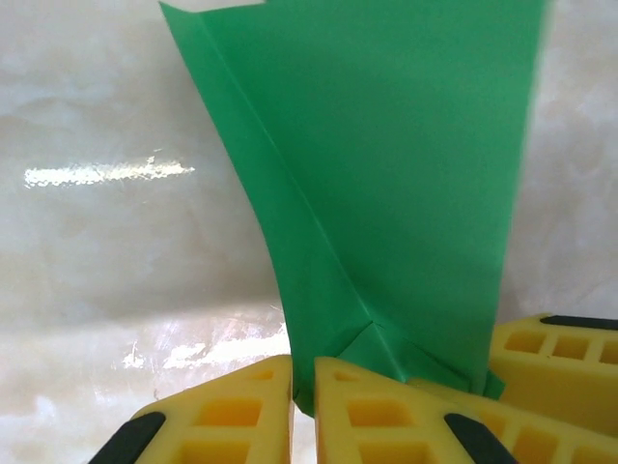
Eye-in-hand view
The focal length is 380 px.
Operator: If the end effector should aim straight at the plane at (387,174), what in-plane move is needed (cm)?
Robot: The move is 2.4 cm right and 3.8 cm up.
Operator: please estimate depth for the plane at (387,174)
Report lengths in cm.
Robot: The depth is 11.3 cm.
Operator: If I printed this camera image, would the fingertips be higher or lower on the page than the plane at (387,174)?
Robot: In the camera image, the fingertips appear lower than the plane at (387,174).
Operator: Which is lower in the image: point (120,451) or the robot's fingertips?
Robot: In the image, point (120,451) appears lower than the robot's fingertips.
